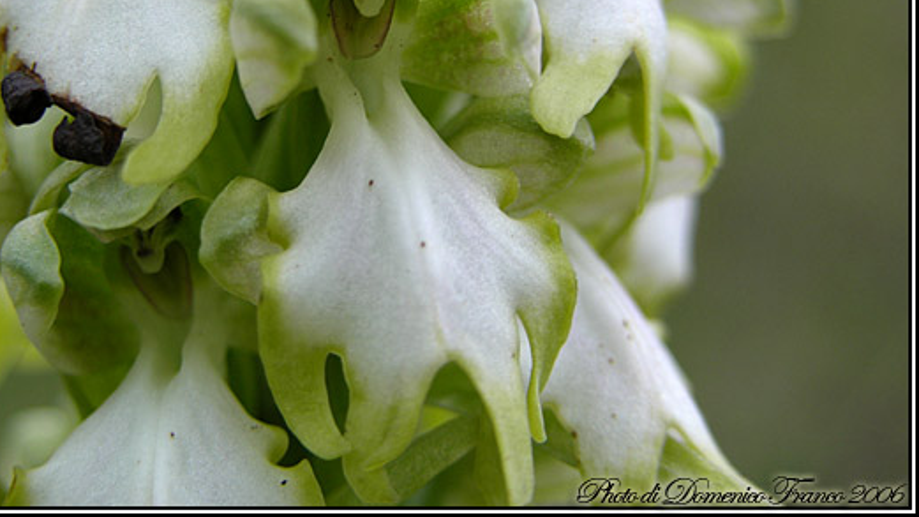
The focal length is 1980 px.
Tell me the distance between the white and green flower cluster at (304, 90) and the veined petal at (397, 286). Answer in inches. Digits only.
0.5
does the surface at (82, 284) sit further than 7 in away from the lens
no
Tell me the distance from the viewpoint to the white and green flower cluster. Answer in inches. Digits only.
3.6
